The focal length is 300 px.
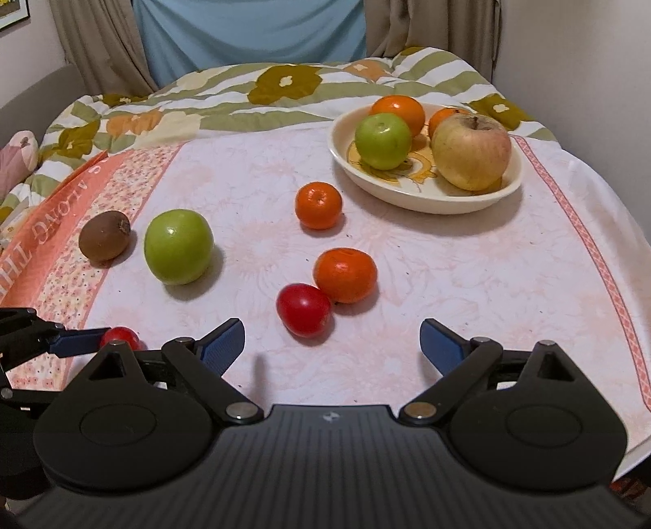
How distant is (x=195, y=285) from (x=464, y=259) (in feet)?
0.672

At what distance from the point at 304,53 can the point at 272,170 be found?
1.329m

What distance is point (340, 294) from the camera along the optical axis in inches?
7.09

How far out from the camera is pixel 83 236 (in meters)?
0.219

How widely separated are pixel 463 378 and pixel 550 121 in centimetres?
123.3

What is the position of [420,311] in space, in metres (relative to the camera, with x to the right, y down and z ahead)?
(0.058, 0.038, 0.189)

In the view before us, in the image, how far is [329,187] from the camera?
230 mm

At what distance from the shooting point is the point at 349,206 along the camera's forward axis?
25.8 centimetres

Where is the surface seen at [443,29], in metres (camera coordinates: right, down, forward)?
(0.490, -0.968, 0.980)

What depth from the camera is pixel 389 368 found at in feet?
0.544

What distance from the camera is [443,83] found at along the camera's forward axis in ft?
2.949

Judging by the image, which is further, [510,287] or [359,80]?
[359,80]

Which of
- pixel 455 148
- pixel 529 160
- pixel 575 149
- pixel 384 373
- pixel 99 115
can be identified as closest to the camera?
pixel 384 373

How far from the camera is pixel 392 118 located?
25.3 centimetres

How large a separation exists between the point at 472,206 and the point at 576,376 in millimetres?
175

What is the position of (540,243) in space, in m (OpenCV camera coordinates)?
(0.183, -0.009, 0.219)

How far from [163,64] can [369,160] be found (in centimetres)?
162.1

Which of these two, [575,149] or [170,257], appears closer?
[170,257]

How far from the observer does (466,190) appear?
0.794 feet

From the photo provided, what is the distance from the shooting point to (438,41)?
40.08 inches

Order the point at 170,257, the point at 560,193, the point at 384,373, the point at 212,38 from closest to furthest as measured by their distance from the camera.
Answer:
the point at 384,373 < the point at 170,257 < the point at 560,193 < the point at 212,38

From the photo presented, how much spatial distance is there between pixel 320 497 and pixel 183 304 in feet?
0.647

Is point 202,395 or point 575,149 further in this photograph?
point 575,149
